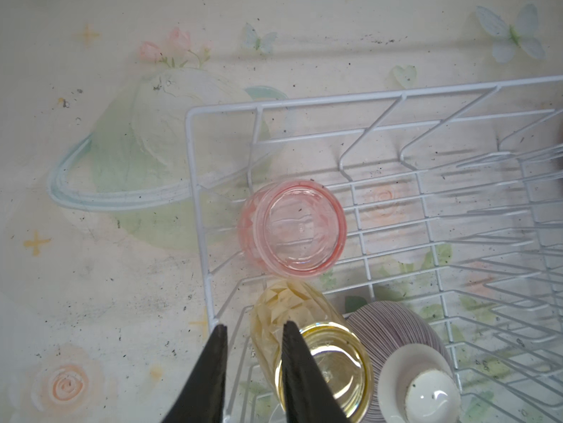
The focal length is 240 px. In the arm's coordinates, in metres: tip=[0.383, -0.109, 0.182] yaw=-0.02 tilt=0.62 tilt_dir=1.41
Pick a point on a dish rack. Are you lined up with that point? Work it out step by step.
Dish rack: at (475, 240)
Where the gripper would land, going straight down: (238, 276)
Gap right in the image ≈ 0.295 m
Gap up in the image ≈ 0.033 m
Image right, in the arm's axes = (cos(yaw), sin(yaw)) = (cos(-0.02), sin(-0.02)) = (1.000, -0.020)
Image up, in the arm's axes = (-sin(yaw), cos(yaw)) = (0.020, 1.000)
Move = gap right × image right + gap up × image up = 0.295 × (1.000, -0.020) + 0.033 × (0.020, 1.000) = (0.296, 0.027) m
Target = tip + move = (0.383, -0.109) + (0.296, 0.027) = (0.679, -0.082) m
Distance to move = √(0.296² + 0.027²) = 0.297 m
Lined up (within 0.02 m)? 0.297 ≥ 0.02, so no
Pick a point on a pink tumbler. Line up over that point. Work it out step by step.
Pink tumbler: at (292, 221)
Where the gripper would land, going straight down: (238, 276)
Gap right in the image ≈ 0.031 m
Gap up in the image ≈ 0.048 m
Image right, in the arm's axes = (cos(yaw), sin(yaw)) = (cos(-0.02), sin(-0.02)) = (1.000, -0.020)
Image up, in the arm's axes = (-sin(yaw), cos(yaw)) = (0.020, 1.000)
Move = gap right × image right + gap up × image up = 0.031 × (1.000, -0.020) + 0.048 × (0.020, 1.000) = (0.032, 0.047) m
Target = tip + move = (0.383, -0.109) + (0.032, 0.047) = (0.415, -0.062) m
Distance to move = √(0.032² + 0.047²) = 0.057 m
Lined up to begin with (within 0.02 m)? 0.057 ≥ 0.02, so no
